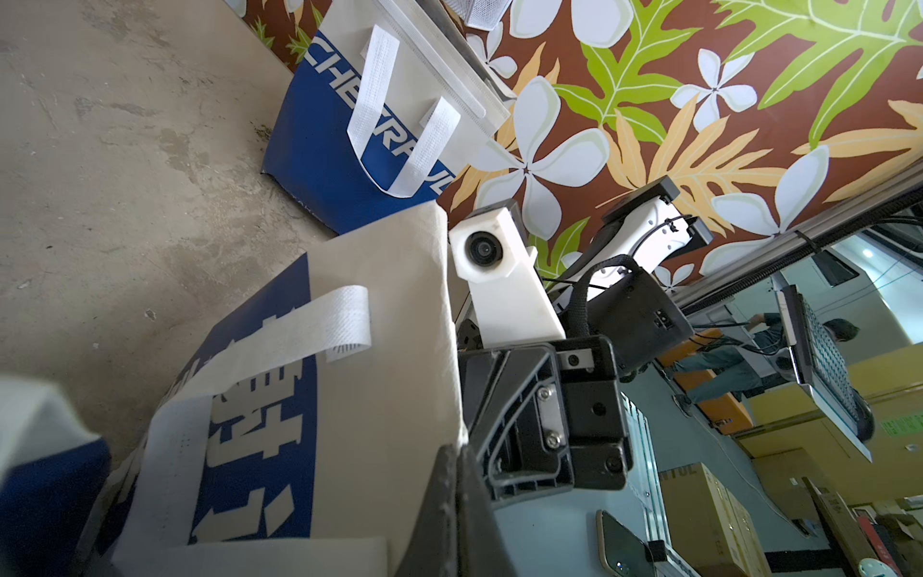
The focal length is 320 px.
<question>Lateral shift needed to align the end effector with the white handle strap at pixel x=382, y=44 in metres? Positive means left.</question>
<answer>0.071</answer>
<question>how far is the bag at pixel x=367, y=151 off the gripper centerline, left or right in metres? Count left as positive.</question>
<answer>0.101</answer>
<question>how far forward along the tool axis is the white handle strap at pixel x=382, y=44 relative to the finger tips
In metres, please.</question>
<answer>0.305</answer>
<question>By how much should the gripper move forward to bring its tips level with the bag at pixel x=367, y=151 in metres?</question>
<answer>0.319</answer>
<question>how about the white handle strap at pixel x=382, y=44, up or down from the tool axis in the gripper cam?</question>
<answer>up</answer>
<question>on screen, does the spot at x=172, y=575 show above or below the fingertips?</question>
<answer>below</answer>
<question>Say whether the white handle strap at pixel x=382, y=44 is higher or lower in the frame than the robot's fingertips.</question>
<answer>higher</answer>
